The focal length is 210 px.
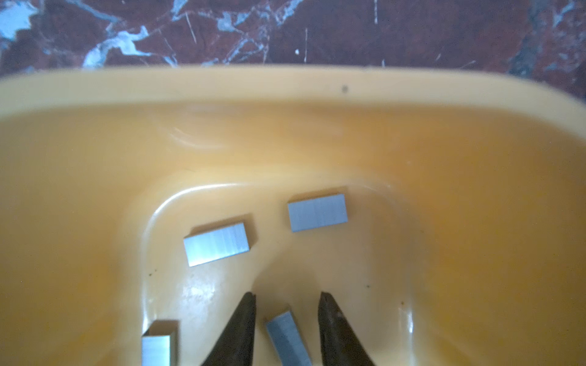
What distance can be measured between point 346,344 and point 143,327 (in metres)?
0.090

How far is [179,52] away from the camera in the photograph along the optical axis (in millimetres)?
98

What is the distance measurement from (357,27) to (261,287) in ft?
0.416

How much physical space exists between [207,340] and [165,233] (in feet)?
0.168

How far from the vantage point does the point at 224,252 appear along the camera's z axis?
0.299 ft

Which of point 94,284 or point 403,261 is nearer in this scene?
point 94,284

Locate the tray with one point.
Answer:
(286, 86)

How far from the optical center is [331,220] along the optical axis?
0.305 feet

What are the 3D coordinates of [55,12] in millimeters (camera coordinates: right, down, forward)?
(-106, -75, 95)

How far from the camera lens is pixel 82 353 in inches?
3.02

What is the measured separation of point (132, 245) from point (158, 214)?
0.016 meters

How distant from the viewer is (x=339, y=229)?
9.9cm

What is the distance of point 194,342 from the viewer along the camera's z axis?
0.318ft

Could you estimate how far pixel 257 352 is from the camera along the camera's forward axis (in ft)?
0.324

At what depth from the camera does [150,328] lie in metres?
0.094

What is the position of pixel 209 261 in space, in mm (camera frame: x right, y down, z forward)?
(-33, 32, 91)

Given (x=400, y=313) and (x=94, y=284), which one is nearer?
(x=94, y=284)
